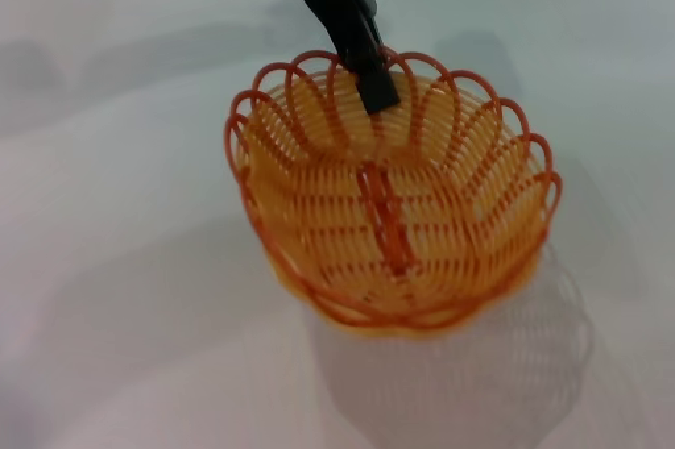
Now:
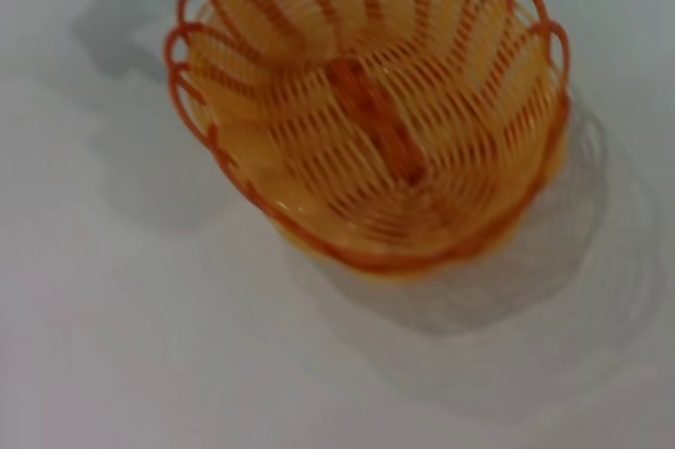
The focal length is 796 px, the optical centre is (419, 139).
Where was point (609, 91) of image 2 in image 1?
[624, 333]
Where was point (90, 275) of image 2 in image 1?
[141, 397]
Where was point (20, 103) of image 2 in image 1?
[111, 228]
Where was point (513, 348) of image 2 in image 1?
out of view
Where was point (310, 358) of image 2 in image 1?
out of view
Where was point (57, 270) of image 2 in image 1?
[113, 386]
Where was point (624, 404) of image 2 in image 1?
out of view
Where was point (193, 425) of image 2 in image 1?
out of view
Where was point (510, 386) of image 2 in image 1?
out of view
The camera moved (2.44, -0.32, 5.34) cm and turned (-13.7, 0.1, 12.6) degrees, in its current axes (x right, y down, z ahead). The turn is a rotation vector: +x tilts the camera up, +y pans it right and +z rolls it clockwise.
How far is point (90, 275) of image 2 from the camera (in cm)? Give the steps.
Match in image 1: (141, 397)
Lens distortion: small
Corrected for the turn = (141, 397) rotated by (13.7, -0.1, -12.6) degrees = (194, 250)
Shift in x = 194 - 90 = 104 px
Pixels from centre = 194 - 419 = -225 px
Depth = (focal length * move right - pixels from centre * move ahead) / shift = (796 * 2.44 - (-225) * 5.34) / 104 = (1942.24 - (-1201.5)) / 104 = 3143.74 / 104 = 30.2 cm
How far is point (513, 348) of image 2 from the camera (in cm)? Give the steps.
Match in image 1: out of view, so can't triangulate
Estimated depth ≈ 27.1 cm
